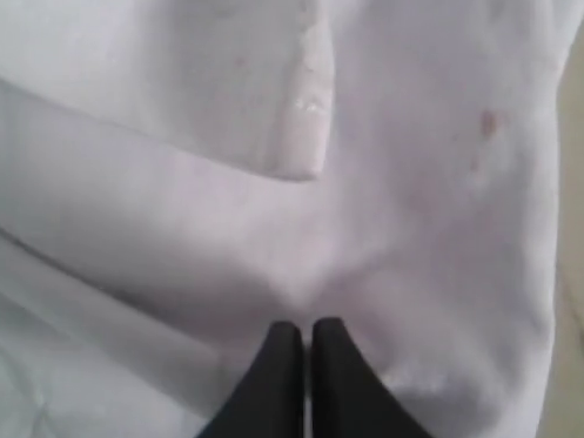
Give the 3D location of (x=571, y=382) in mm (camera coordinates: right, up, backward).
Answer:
(66, -38, -137)

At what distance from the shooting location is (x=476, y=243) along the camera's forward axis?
133 mm

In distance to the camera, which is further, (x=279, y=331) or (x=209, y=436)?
(x=279, y=331)

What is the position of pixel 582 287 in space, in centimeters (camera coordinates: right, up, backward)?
(6.8, -1.6, -13.5)

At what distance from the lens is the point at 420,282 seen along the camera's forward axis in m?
0.134

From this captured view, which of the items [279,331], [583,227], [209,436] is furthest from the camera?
[583,227]

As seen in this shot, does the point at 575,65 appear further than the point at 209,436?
Yes

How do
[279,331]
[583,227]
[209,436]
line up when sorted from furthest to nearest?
[583,227] → [279,331] → [209,436]

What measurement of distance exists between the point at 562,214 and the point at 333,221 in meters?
0.054

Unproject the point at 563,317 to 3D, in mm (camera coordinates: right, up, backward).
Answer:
(64, -23, -136)

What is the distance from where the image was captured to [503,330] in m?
0.132

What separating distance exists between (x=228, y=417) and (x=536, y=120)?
94 mm

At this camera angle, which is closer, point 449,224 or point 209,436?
point 209,436

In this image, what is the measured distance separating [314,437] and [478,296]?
0.054 meters

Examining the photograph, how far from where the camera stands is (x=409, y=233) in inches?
5.30

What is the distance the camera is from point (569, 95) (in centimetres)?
13.4

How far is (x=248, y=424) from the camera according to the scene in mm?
80

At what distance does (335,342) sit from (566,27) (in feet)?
0.293

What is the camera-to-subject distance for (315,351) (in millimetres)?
103

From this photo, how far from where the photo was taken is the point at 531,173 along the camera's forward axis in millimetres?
130

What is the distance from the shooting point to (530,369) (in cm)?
13.2

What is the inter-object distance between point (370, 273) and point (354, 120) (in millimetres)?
36
